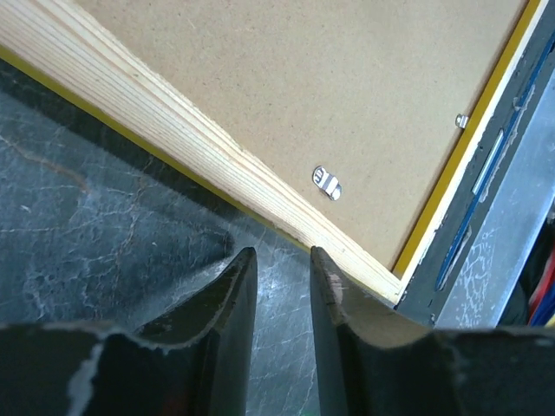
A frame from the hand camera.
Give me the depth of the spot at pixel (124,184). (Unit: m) 0.111 metres.
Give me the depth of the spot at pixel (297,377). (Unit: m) 0.224 metres.
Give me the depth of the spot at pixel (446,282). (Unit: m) 0.362 metres.
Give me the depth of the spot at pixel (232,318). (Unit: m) 0.081 metres.
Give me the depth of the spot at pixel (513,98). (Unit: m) 0.347 metres.
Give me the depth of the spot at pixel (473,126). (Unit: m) 0.254 metres.
